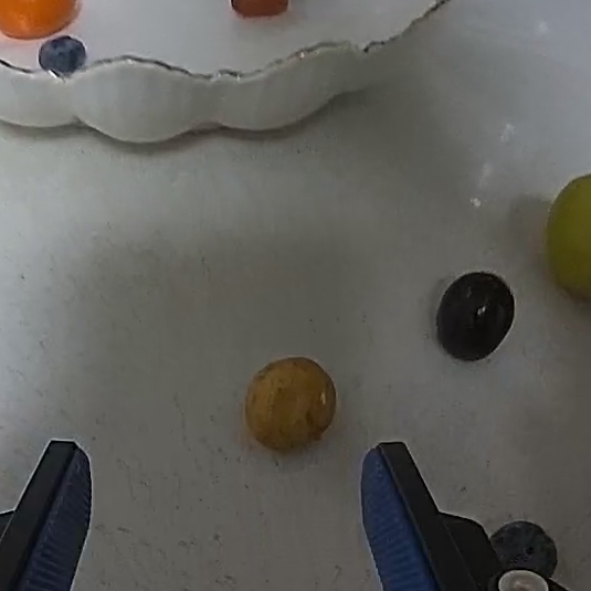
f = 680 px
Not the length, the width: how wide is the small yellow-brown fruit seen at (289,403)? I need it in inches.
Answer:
roughly 1.1 inches
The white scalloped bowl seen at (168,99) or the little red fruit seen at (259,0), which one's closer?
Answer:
the white scalloped bowl
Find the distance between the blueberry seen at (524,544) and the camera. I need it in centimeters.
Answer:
roughly 17.1 centimeters
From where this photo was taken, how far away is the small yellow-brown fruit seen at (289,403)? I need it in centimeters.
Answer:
roughly 19.0 centimeters
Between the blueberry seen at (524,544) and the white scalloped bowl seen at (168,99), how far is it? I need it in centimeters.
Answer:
roughly 17.8 centimeters
